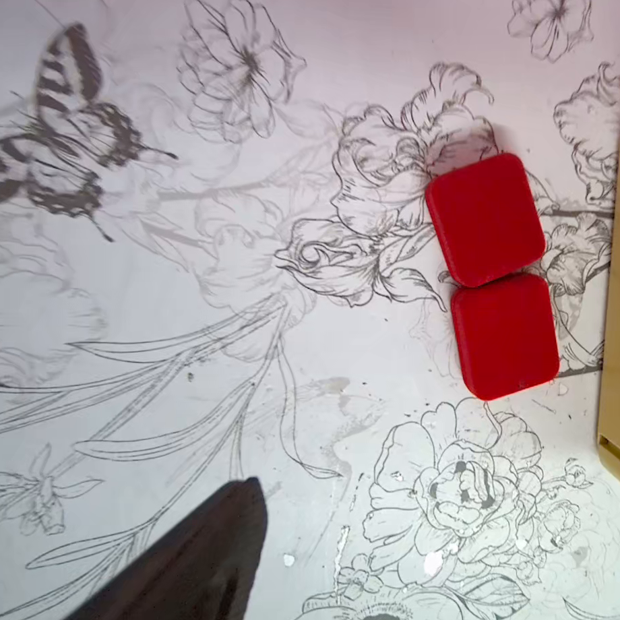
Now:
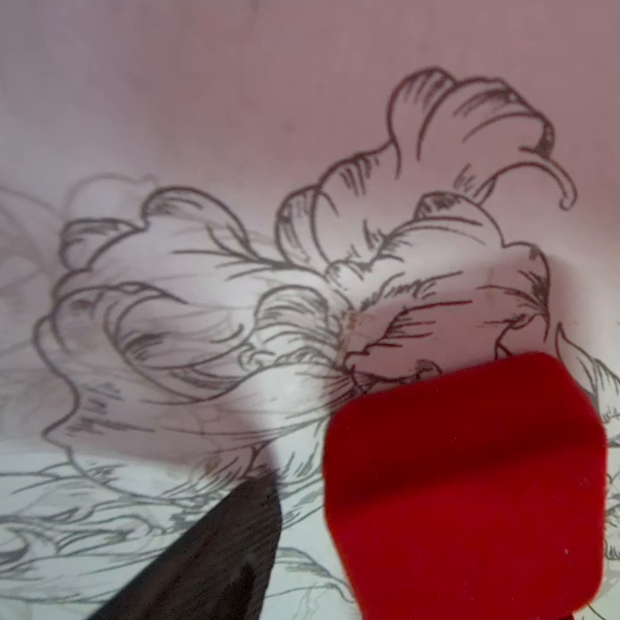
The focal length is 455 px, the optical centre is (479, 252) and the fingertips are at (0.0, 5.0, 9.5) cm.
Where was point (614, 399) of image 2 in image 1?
[537, 188]
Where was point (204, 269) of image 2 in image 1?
[380, 132]
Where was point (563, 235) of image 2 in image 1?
[493, 114]
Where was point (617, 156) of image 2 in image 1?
[503, 83]
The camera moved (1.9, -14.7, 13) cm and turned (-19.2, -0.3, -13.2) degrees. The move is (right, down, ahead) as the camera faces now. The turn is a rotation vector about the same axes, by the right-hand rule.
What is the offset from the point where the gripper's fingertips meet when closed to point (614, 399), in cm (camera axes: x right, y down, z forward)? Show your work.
In image 1: (537, 188)
Lens distortion: small
Corrected for the turn = (537, 188) rotated by (19.2, 0.3, 13.2) degrees = (579, 37)
Shift in y = 37 − 399 = -362 px
Pixels from centre = 37 − 252 = -215 px
Depth = (focal length × move down − pixels from centre × move ahead) / shift = (455 × (-14.7) − (-215) × 13) / (-362) = (-6688.5 − (-2795)) / (-362) = -3893.5 / (-362) = 10.8 cm
Right of the camera ≈ 3.2 cm
Down from the camera ≈ 3.2 cm
From the fingertips = (right, down, depth) − fingertips = (3.2, 3.2, 10.8) − (0.0, 5.0, 9.5) = (3.2, -1.8, 1.3) cm
Is that point where the fingertips would close? no
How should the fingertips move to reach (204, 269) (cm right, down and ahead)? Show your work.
In image 1: (380, 132)
Lens distortion: small
Corrected for the turn = (380, 132) rotated by (19.2, 0.3, 13.2) degrees = (420, -78)
Shift in y = -78 − 269 = -347 px
Pixels from centre = -78 − 252 = -330 px
Depth = (focal length × move down − pixels from centre × move ahead) / shift = (455 × (-14.7) − (-330) × 13) / (-347) = (-6688.5 − (-4290)) / (-347) = -2398.5 / (-347) = 6.9 cm
Right of the camera = (x − centre x) × depth / focal length = (204 − 479) × 6.9 / 455 = -4.2 cm
Down from the camera = (y − centre y) × depth / focal length = (269 − 252) × 6.9 / 455 = 0.3 cm
From the fingertips = (right, down, depth) − fingertips = (-4.2, 0.3, 6.9) − (0.0, 5.0, 9.5) = (-4.2, -4.7, -2.6) cm
Is that point where the fingertips would close? no
